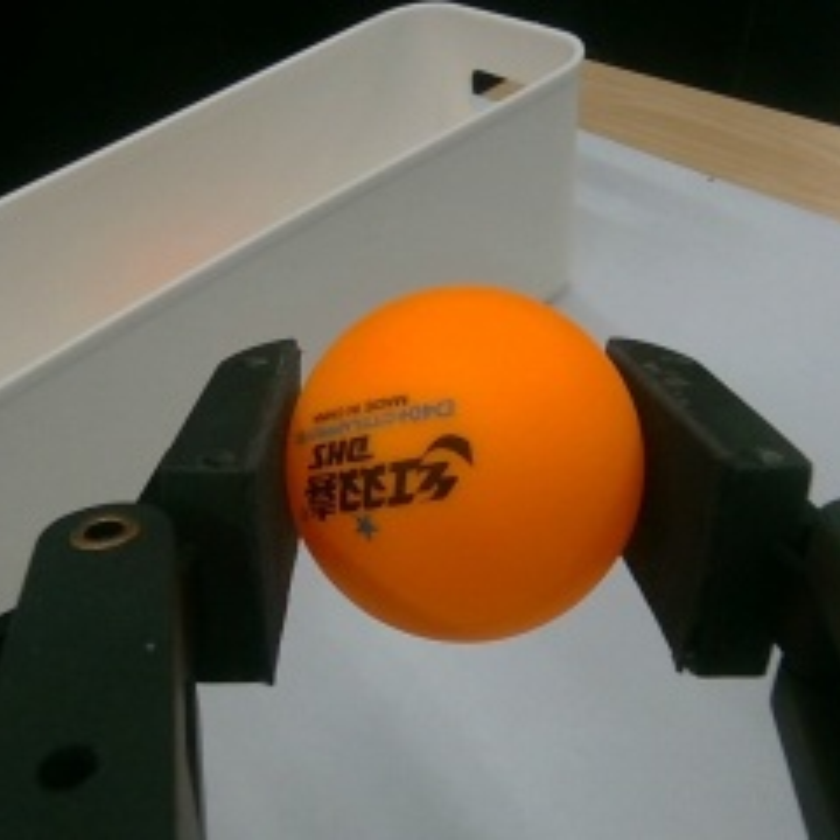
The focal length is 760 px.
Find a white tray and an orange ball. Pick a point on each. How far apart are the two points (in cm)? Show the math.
White tray: pixel (36, 418), depth ≈ 18.8 cm
Orange ball: pixel (467, 453), depth ≈ 7.7 cm
Difference in the image plane ≈ 9.7 cm
Depth difference = 18.8 - 7.7 = 11.1 cm
Distance = √(difference in the image plane² + depth difference²) = √(9.7² + 11.1²) = 14.7 cm
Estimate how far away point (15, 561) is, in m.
0.208
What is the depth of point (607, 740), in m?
0.190
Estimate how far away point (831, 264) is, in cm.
29.5
